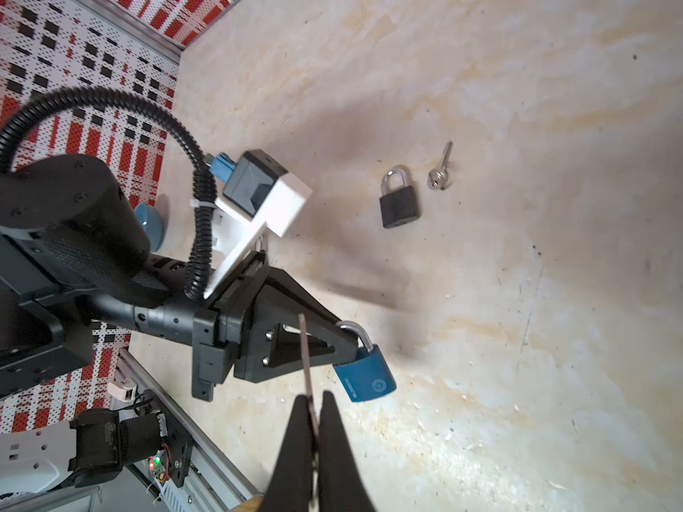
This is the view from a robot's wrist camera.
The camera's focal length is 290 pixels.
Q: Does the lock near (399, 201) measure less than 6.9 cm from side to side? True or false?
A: true
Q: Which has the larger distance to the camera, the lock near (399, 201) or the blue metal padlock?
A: the lock
